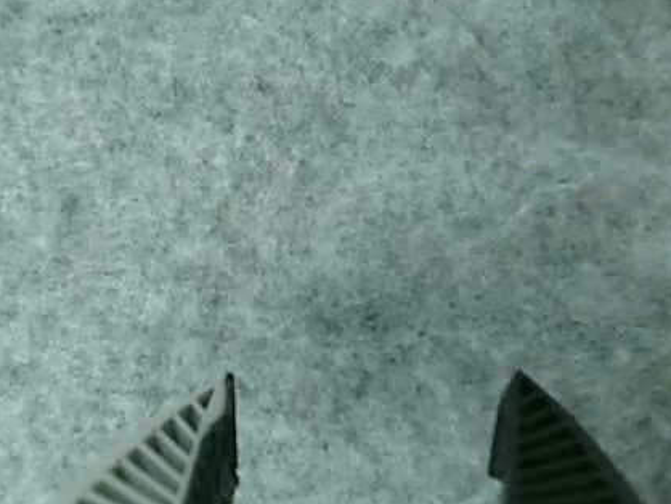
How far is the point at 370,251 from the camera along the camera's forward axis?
0.16 metres

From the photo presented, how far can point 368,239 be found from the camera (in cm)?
16.1

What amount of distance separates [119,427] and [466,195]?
0.09 m

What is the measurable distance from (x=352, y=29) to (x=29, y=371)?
0.10 meters

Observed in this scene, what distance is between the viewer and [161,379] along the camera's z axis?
6.28 inches

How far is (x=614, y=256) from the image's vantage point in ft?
0.54

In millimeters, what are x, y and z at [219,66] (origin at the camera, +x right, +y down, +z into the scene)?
(-25, -40, 158)

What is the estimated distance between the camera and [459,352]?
16.2cm

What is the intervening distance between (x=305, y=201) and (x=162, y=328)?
0.04m

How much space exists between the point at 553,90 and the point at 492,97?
0.01m

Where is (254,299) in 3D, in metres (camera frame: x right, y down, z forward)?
(-0.018, 0.011, 0.160)

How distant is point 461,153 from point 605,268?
42 millimetres

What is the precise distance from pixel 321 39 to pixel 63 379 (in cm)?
9.4

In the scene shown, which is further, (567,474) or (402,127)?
(402,127)

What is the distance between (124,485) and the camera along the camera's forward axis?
0.10 metres

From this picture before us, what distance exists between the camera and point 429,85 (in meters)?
0.16

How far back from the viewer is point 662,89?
0.17m

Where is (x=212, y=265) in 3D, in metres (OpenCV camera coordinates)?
(-0.027, 0.003, 0.159)

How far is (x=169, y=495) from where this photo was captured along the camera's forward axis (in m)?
0.10

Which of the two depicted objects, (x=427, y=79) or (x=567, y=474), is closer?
(x=567, y=474)

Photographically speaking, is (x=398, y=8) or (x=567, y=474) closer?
(x=567, y=474)
